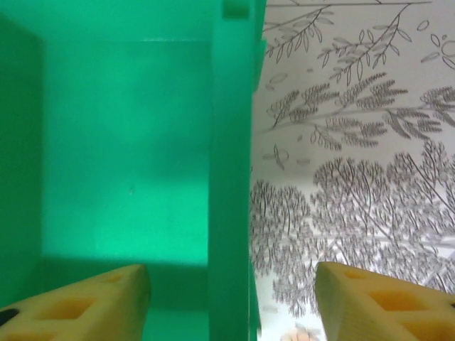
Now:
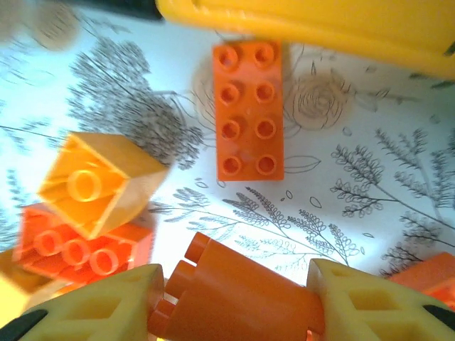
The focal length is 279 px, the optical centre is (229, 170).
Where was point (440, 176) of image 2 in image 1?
out of view
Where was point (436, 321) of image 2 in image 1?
on the gripper
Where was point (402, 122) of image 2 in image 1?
out of view
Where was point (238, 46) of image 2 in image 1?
out of view
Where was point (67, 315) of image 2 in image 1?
on the gripper
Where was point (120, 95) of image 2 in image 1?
out of view
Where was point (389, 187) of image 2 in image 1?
out of view
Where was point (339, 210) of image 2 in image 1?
out of view
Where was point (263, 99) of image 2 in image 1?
out of view
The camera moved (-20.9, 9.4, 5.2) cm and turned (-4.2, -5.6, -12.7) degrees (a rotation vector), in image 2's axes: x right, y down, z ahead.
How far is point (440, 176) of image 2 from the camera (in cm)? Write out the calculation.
Match in image 1: out of view, so can't triangulate
Depth ≈ 12.5 cm
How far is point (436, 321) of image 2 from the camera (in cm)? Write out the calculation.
Match in image 1: it moves with the camera, so can't triangulate
Depth ≈ 5.7 cm
